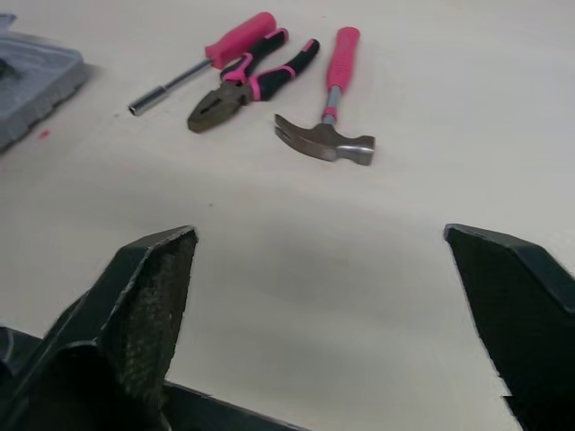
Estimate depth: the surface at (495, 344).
Approximately 7.7 cm

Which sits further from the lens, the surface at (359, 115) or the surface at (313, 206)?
The surface at (359, 115)

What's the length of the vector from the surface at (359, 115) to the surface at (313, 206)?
Approximately 10.5 cm

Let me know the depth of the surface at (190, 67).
Approximately 32.0 cm

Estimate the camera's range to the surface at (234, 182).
Approximately 23.7 cm

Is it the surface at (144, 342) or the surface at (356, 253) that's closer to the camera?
The surface at (144, 342)

